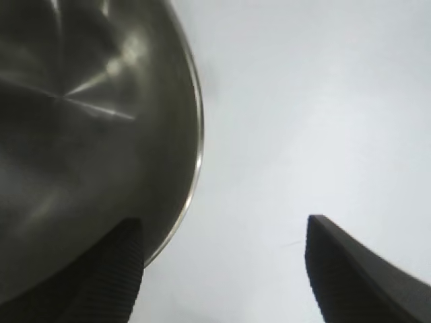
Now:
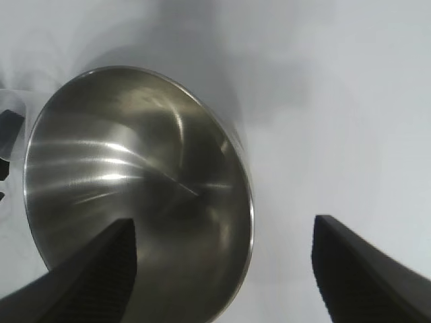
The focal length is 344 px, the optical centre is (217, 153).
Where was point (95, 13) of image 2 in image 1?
out of view
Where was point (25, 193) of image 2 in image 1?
out of view
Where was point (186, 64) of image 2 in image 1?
out of view
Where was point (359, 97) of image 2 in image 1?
out of view
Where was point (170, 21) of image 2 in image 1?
out of view
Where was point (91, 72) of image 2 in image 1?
out of view
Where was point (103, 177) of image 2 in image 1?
out of view
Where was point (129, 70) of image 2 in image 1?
out of view
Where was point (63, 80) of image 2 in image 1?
out of view
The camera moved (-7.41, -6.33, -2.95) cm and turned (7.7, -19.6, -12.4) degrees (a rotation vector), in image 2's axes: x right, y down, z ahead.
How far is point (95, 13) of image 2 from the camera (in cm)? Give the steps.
Match in image 1: out of view, so can't triangulate
Depth by eye ≈ 36.0 cm
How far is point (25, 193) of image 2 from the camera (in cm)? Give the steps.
Match in image 1: out of view, so can't triangulate
Depth by eye ≈ 26.5 cm
